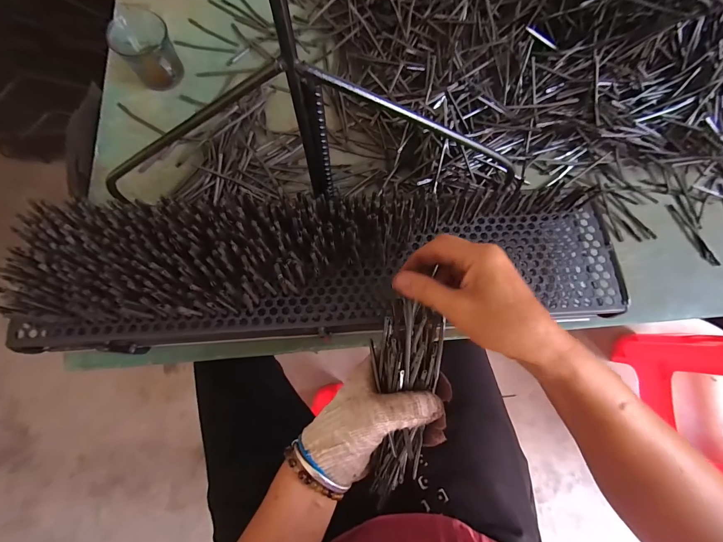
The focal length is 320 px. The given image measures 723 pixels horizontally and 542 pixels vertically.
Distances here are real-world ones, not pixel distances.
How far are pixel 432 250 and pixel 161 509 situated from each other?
1078 millimetres

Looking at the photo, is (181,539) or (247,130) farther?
(181,539)

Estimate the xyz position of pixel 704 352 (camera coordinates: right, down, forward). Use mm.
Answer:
(856, 204, 814)

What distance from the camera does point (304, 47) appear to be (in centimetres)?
50.2

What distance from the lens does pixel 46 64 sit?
96.7 cm

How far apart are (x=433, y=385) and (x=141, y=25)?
581mm

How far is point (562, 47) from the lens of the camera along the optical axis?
1.556 ft

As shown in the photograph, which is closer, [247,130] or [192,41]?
[247,130]

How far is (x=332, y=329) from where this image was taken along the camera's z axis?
316 millimetres

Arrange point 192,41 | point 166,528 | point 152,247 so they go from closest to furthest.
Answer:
1. point 152,247
2. point 192,41
3. point 166,528

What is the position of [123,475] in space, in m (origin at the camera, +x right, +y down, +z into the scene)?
(-0.645, 0.554, 0.882)

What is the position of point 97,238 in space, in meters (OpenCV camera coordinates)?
(-0.243, -0.030, 0.298)

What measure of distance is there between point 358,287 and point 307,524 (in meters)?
0.20

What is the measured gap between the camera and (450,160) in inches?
16.58

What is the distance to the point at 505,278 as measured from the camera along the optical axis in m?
0.23

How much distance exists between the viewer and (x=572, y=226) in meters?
0.35

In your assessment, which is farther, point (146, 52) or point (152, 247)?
point (146, 52)

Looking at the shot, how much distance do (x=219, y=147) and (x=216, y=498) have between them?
46.6 centimetres

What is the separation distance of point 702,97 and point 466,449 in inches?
22.57

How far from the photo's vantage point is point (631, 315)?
1.372 ft

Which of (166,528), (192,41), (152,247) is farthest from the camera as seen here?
(166,528)

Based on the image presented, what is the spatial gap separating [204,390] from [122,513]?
73.7 cm

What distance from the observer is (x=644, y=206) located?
1.477 feet
